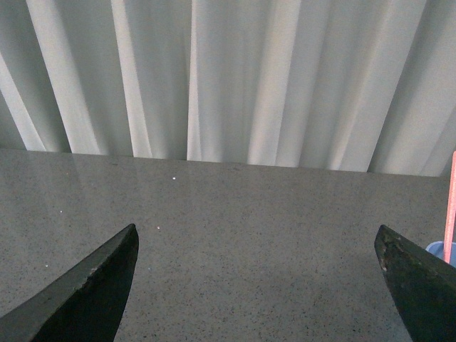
In this image, the depth of the pink chopstick is roughly 302 millimetres.
The lateral shift required before the jaws line up with the pink chopstick is 232 millimetres right.
